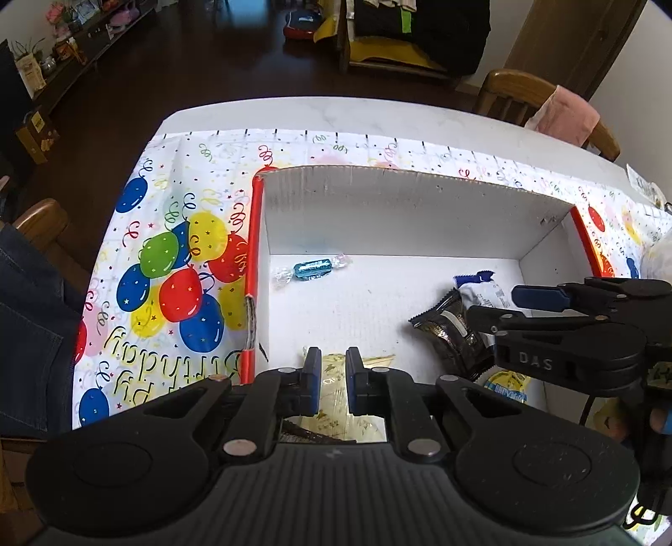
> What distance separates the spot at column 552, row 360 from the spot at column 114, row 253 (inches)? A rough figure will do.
Around 15 in
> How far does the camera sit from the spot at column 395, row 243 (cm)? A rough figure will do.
Around 28 cm
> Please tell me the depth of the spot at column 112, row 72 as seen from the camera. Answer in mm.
Around 1641 mm
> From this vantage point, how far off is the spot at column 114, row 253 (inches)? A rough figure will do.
Around 11 in
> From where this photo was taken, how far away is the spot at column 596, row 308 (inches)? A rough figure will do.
Around 6 in
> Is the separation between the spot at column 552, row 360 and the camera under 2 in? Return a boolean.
False
